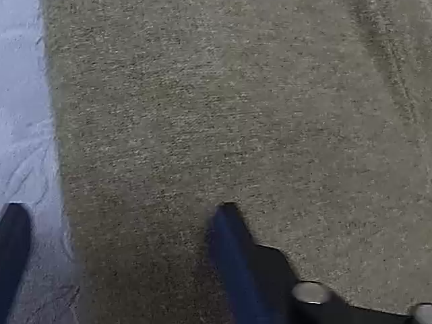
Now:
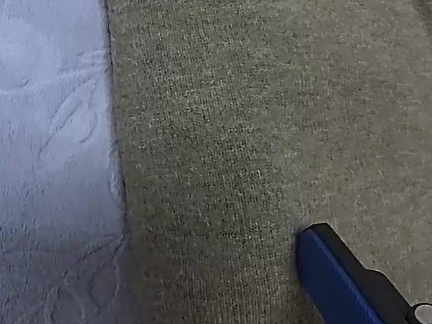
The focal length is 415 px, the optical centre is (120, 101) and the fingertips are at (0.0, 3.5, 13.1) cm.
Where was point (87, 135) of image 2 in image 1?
[40, 198]
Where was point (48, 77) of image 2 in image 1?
[1, 148]
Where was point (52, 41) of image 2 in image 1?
[4, 114]
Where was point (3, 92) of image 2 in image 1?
out of view
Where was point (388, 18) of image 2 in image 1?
[330, 63]
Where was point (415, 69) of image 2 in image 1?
[362, 110]
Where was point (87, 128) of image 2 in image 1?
[39, 192]
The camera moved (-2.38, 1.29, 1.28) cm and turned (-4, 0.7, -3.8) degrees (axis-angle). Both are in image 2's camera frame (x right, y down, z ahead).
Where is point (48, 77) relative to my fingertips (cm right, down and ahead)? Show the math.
Match in image 1: (1, 148)
Lens distortion: small
Without the rotation = (1, 148) rotated by (4, -0.7, 3.8) degrees = (-6, 111)
Parallax in x = -6 - 48 = -54 px
Pixels from centre = -6 - 120 = -126 px
Depth = (focal length * move right - pixels from centre * move ahead) / parallax = (415 * (-2.38) - (-126) * 1.28) / (-54) = (-987.7 - (-161.28)) / (-54) = -826.42 / (-54) = 15.3 cm
Right of the camera = (x - centre x) * depth / focal length = (48 - 120) * 15.3 / 415 = -2.7 cm
Down from the camera = (y - centre y) * depth / focal length = (77 - 101) * 15.3 / 415 = -0.9 cm
From the fingertips = (right, down, depth) - fingertips = (-2.7, -0.9, 15.3) - (0.0, 3.5, 13.1) = (-2.7, -4.4, 2.2) cm
Between the fingers? no
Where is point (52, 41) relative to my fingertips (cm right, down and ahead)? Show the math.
Match in image 1: (4, 114)
Lens distortion: small
Without the rotation = (4, 114) rotated by (4, -0.7, 3.8) degrees = (-1, 77)
Parallax in x = -1 - 52 = -53 px
Pixels from centre = -1 - 120 = -121 px
Depth = (focal length * move right - pixels from centre * move ahead) / parallax = (415 * (-2.38) - (-121) * 1.28) / (-53) = (-987.7 - (-154.88)) / (-53) = -832.82 / (-53) = 15.7 cm
Right of the camera = (x - centre x) * depth / focal length = (52 - 120) * 15.7 / 415 = -2.6 cm
Down from the camera = (y - centre y) * depth / focal length = (41 - 101) * 15.7 / 415 = -2.3 cm
From the fingertips = (right, down, depth) - fingertips = (-2.6, -2.3, 15.7) - (0.0, 3.5, 13.1) = (-2.6, -5.8, 2.6) cm
Between the fingers? no
